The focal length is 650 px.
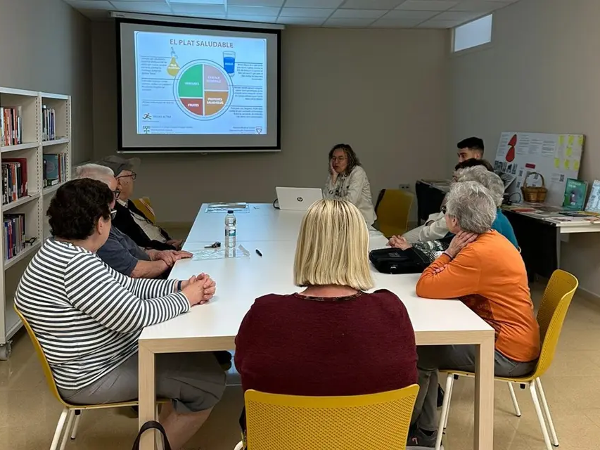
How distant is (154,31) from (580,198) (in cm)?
486

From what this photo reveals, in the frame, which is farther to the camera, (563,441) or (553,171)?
(553,171)

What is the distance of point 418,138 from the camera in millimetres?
8402

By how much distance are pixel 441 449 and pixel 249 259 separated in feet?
4.01

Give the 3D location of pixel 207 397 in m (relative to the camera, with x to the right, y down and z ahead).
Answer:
(-0.33, 0.62, 2.33)

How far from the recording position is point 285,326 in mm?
1643

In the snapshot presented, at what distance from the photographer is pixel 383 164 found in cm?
841

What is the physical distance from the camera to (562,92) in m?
5.38

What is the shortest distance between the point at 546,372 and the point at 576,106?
2463mm

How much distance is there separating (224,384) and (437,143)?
6.61 m

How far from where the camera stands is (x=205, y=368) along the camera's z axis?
2.33m

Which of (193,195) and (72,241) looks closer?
(72,241)

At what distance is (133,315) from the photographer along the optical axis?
210 cm

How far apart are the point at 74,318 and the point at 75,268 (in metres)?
0.18

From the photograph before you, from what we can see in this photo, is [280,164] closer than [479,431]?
No

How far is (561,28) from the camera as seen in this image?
5.39 meters

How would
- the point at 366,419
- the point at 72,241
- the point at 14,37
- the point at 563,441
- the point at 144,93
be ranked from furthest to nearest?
the point at 144,93
the point at 14,37
the point at 563,441
the point at 72,241
the point at 366,419

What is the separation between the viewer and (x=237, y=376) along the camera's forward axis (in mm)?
3483

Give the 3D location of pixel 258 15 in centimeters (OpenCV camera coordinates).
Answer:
(-46, -232, 722)

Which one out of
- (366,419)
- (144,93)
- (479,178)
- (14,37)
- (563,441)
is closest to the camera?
(366,419)

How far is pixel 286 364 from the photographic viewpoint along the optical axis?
1.63 meters

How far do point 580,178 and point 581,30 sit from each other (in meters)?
1.16

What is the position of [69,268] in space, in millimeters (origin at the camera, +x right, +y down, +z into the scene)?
(-731, 139, 2072)
